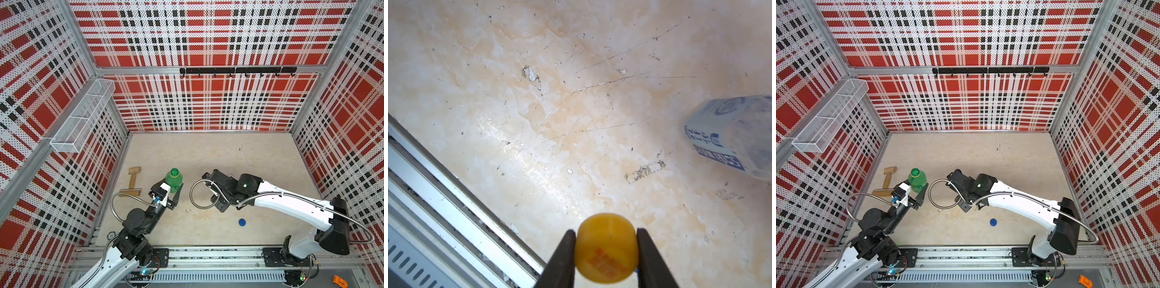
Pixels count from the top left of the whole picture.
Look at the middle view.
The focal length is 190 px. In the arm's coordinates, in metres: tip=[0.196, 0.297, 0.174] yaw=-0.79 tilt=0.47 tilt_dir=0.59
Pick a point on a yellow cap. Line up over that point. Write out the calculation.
Yellow cap: pixel (607, 255)
Where the gripper would land: (608, 244)
Gap right in the image: about -0.002 m
Gap up in the image: about 0.004 m
Image right, in the arm's axes = (cos(yaw), sin(yaw)) = (cos(-0.79), sin(-0.79)) = (0.704, -0.710)
Image up, in the arm's axes = (-sin(yaw), cos(yaw)) = (0.710, 0.704)
Move = gap right * image right + gap up * image up = -0.002 * (0.704, -0.710) + 0.004 * (0.710, 0.704) = (0.001, 0.004) m
Target = tip + move = (0.196, 0.297) + (0.001, 0.004) = (0.197, 0.301) m
Distance to move = sqrt(0.001^2 + 0.004^2) = 0.004 m
Lined up to begin with (within 0.02 m)? 0.004 < 0.02, so yes
